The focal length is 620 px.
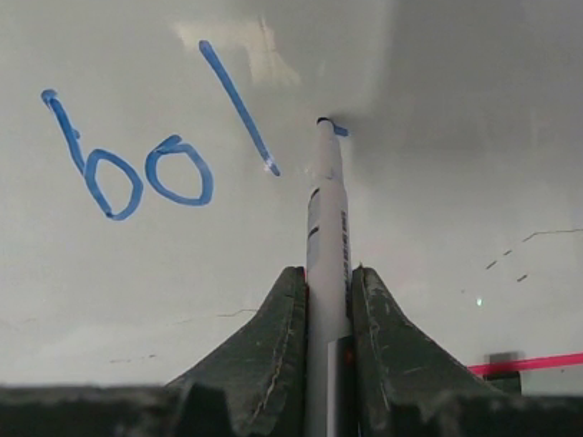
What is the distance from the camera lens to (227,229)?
0.698ft

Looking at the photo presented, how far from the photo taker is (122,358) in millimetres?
263

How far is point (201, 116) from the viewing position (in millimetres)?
184

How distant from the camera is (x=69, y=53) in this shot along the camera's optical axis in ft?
0.571

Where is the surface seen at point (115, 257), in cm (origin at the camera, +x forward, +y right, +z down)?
(22.4, -6.2, 1.4)

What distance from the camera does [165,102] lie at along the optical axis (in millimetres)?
182

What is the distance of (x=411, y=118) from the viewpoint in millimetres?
179

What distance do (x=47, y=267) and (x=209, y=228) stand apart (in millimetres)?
65

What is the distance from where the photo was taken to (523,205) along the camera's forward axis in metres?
0.197

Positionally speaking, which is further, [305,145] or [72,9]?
[305,145]

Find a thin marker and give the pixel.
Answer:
(330, 202)

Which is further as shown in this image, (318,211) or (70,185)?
(70,185)

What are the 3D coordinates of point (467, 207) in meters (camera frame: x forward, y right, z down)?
(0.199, 0.058, -0.004)

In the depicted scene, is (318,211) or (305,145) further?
(305,145)

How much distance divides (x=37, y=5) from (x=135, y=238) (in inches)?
3.28

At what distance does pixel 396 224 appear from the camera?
0.675 ft

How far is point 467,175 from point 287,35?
7.2cm

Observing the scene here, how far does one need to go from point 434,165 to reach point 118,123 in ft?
0.318
